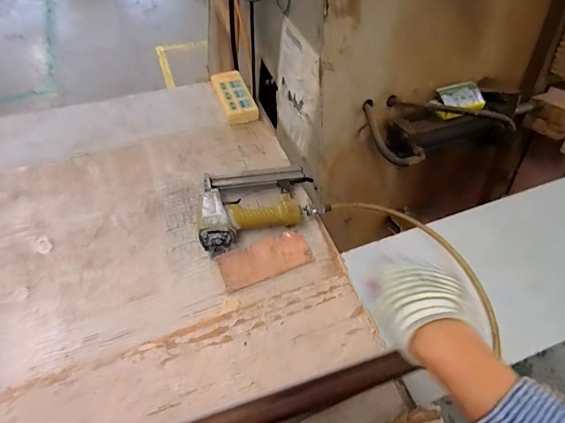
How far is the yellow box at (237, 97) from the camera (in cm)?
91.8
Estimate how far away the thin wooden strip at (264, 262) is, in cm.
68.2
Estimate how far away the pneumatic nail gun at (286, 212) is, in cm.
72.7
